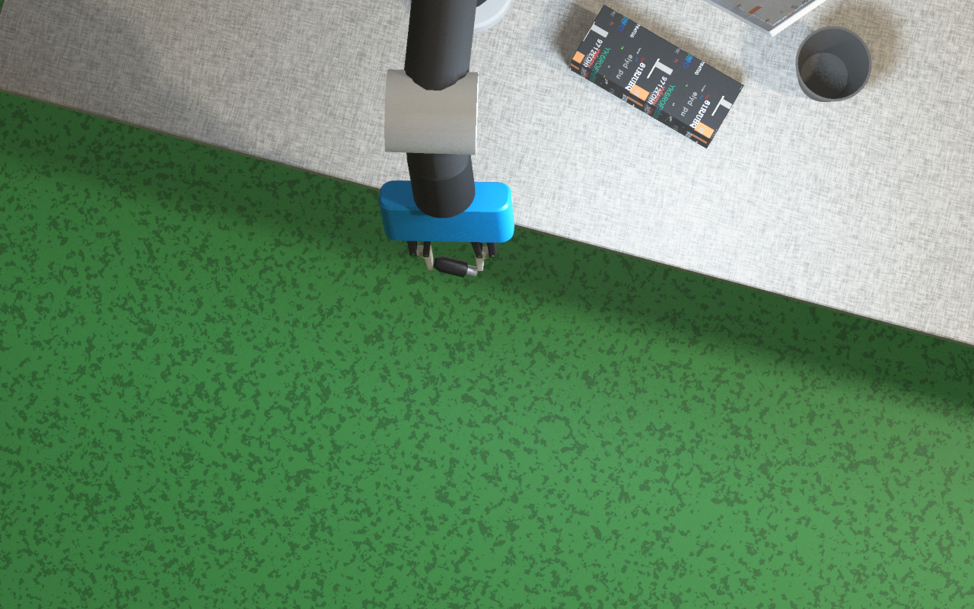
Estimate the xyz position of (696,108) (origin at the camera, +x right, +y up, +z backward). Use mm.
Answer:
(244, 228, -2590)

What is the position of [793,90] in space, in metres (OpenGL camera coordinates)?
(0.365, 0.256, -2.657)

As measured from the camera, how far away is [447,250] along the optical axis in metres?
3.54

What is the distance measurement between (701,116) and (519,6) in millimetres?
264

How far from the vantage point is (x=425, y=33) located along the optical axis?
2.25 meters

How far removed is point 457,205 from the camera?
2.38 metres

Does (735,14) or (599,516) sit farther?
(599,516)

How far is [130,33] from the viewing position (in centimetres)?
266.4

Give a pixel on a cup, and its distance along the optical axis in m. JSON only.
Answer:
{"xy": [832, 64], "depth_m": 2.656}

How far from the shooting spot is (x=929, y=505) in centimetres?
349.9

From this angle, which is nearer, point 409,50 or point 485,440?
point 409,50

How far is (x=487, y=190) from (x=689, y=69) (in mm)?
335

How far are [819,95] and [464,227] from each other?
0.51 m

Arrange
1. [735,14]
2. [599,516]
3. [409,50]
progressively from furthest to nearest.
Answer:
[599,516] > [735,14] > [409,50]

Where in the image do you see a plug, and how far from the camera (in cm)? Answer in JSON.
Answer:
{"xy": [454, 266], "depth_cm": 251.6}

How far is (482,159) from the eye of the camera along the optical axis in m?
2.65

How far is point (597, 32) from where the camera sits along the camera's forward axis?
259.8 cm

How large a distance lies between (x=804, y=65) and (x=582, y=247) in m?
0.93

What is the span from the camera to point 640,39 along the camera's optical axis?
2597mm
